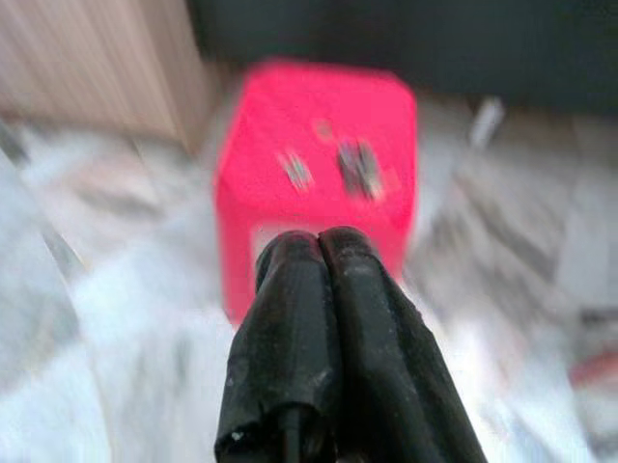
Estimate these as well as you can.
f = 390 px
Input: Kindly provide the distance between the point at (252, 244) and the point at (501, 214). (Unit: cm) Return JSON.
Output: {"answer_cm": 73}
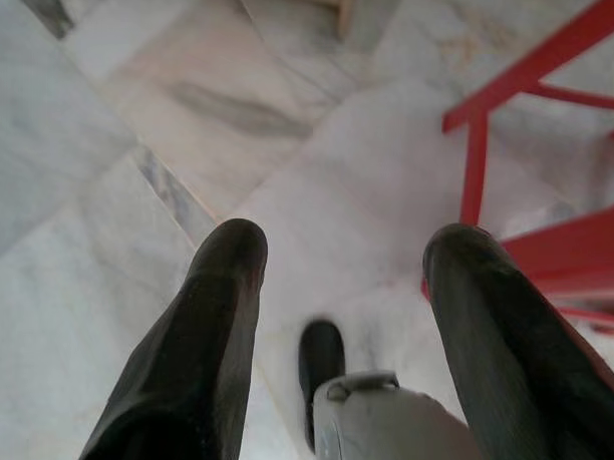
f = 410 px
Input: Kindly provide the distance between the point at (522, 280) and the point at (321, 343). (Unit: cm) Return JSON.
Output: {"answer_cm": 57}
